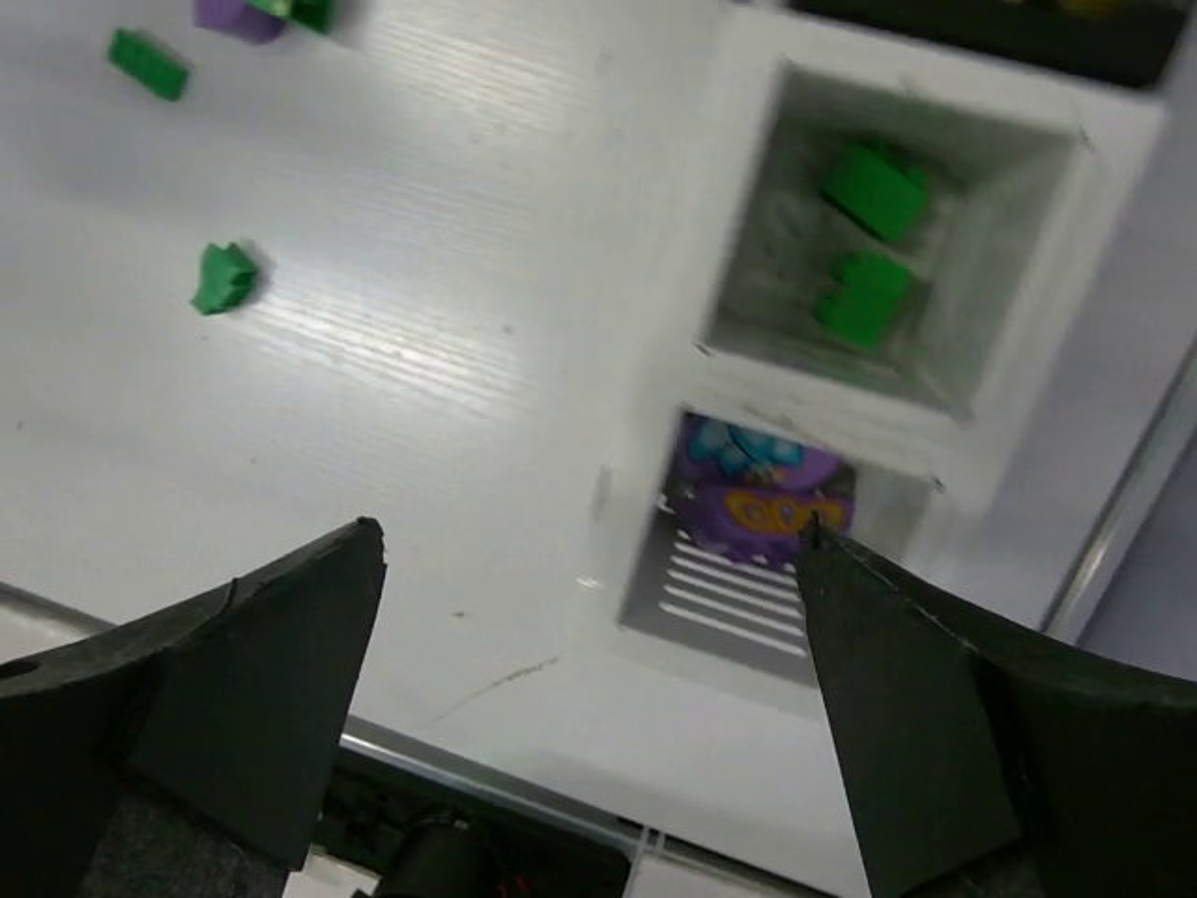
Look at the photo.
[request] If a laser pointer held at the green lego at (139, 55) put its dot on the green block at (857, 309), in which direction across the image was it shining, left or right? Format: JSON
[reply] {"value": "right"}
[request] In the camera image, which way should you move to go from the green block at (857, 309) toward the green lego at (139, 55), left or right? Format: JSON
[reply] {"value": "left"}
